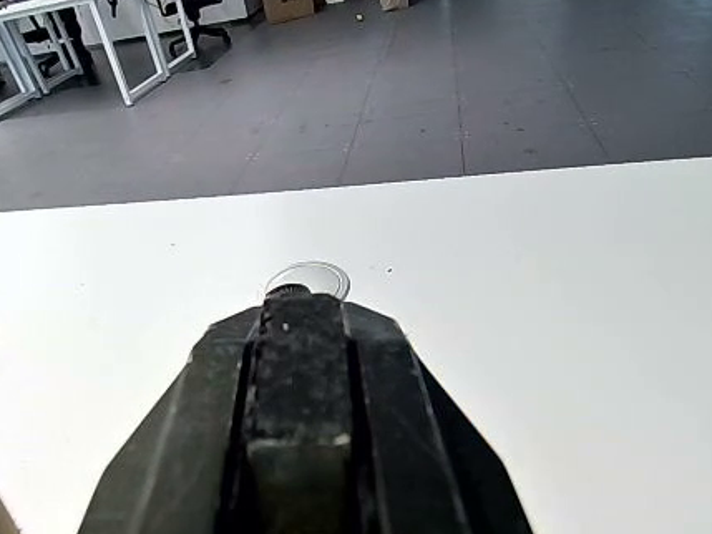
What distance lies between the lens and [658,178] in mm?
358

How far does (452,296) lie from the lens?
11.45 inches

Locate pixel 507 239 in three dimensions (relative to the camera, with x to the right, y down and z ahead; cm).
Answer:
(9.3, -1.7, 32.6)

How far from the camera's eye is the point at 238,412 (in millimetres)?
61

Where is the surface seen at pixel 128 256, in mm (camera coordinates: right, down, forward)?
(-174, -8, 372)

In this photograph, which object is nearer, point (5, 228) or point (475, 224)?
point (475, 224)

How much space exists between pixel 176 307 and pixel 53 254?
0.153 m

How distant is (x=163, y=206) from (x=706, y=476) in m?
0.398

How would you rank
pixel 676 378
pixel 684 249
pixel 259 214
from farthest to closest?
pixel 259 214 → pixel 684 249 → pixel 676 378

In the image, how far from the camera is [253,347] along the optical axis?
0.070 meters

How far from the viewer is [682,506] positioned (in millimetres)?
187

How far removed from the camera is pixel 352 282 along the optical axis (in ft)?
1.021

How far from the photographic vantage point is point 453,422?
63 millimetres

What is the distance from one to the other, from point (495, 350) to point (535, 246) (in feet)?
0.301

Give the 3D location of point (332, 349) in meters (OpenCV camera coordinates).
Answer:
(-0.003, 0.011, 0.070)

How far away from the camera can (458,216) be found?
353mm

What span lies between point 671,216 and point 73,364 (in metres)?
0.367

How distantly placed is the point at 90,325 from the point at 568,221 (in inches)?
12.28

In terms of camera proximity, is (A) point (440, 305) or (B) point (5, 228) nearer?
(A) point (440, 305)

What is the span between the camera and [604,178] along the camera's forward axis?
36.6cm

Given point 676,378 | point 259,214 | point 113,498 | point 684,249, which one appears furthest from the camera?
point 259,214

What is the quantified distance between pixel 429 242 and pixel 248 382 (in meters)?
0.279

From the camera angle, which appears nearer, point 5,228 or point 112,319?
point 112,319
